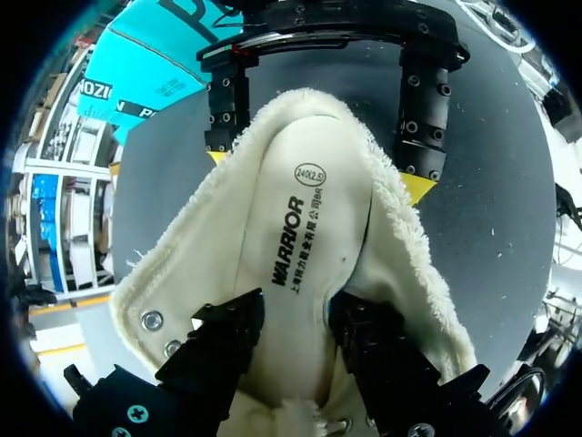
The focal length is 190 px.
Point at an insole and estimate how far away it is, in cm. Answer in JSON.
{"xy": [307, 216], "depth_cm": 9.6}
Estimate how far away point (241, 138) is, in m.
0.081
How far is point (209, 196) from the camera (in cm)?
7.5
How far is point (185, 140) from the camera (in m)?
0.166
